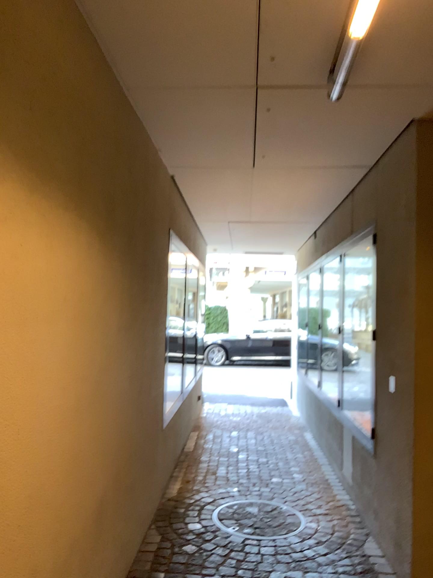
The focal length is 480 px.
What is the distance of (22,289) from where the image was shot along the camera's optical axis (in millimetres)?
1391

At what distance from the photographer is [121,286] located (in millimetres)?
2533

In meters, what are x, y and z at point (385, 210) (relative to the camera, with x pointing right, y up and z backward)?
(1.07, 0.49, -3.07)

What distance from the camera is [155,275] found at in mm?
3445

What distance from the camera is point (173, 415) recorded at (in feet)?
15.2

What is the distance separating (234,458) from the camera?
15.6ft

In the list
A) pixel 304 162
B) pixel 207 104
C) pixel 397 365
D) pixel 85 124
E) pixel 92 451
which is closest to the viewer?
pixel 85 124

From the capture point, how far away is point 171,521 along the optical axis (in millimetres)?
3396

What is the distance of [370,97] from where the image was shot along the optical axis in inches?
95.1

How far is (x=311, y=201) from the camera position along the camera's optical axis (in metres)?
4.68

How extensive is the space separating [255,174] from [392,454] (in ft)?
7.31

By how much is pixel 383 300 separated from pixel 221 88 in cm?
162

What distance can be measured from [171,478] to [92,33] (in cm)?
348

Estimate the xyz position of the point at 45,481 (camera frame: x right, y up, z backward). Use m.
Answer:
(-0.56, -0.63, -1.57)

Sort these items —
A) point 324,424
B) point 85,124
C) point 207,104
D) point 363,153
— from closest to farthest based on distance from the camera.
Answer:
point 85,124 → point 207,104 → point 363,153 → point 324,424

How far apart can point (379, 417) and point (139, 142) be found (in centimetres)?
230

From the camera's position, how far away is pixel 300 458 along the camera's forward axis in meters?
4.87

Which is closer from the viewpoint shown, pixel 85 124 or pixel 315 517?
pixel 85 124

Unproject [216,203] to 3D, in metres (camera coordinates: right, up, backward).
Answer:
(-0.01, 0.87, -5.00)

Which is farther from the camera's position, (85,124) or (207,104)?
(207,104)

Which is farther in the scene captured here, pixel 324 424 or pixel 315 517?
pixel 324 424

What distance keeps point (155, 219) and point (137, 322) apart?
2.76 ft

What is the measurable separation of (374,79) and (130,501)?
2.56 meters
